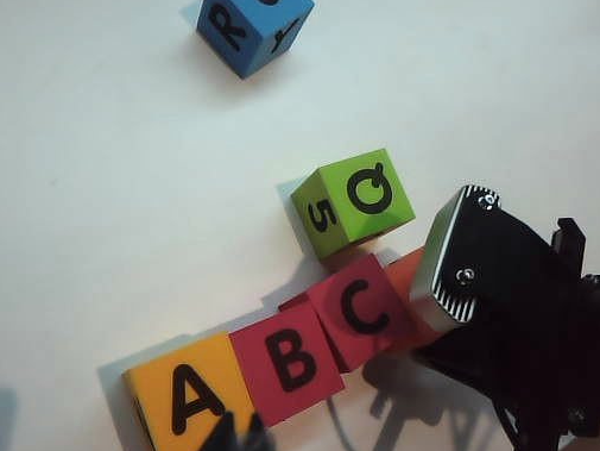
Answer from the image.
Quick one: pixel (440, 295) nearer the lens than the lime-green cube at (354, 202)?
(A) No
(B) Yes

(B)

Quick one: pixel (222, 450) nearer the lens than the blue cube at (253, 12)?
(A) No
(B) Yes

(B)

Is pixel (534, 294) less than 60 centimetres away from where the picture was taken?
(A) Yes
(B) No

(A)

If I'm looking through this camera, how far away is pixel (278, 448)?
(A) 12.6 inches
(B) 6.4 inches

(A)

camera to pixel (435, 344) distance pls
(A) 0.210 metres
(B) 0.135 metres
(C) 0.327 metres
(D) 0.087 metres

(C)

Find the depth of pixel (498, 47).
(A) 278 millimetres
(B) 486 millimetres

(B)

